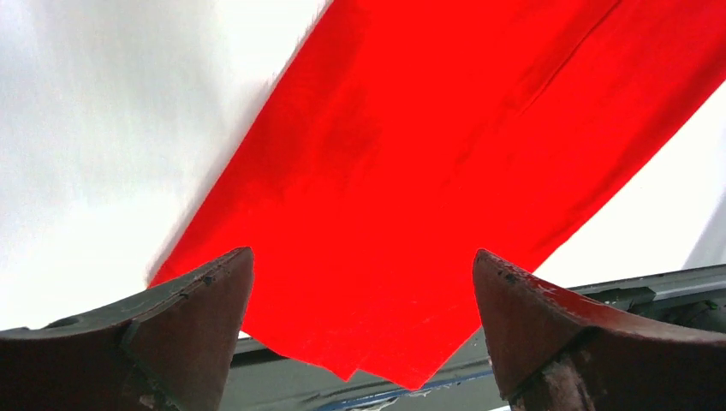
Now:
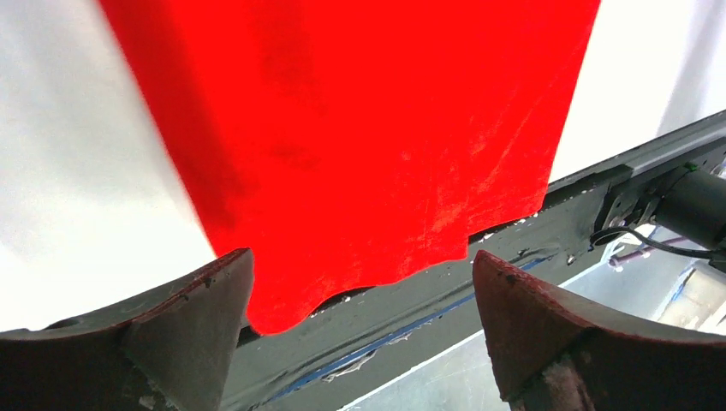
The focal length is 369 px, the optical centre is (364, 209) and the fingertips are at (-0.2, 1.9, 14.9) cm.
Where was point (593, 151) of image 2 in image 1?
[619, 268]
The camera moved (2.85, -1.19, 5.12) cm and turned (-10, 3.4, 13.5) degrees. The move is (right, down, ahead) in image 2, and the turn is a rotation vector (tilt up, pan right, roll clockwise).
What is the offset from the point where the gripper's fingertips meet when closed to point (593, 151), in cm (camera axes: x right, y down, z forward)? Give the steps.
In image 1: (619, 268)
Lens distortion: small
Corrected for the turn = (619, 268) rotated by (10, -3.4, -13.5) degrees = (587, 146)
Parallax in x = 587 - 593 = -6 px, too small to triangulate
Estimated depth: about 28.4 cm
Right of the camera: about 17.8 cm
Down from the camera: about -4.5 cm
From the fingertips = (right, down, depth) - fingertips = (17.8, -4.5, 28.4) - (-0.2, 1.9, 14.9) = (18.0, -6.4, 13.5) cm
Between the fingers? no
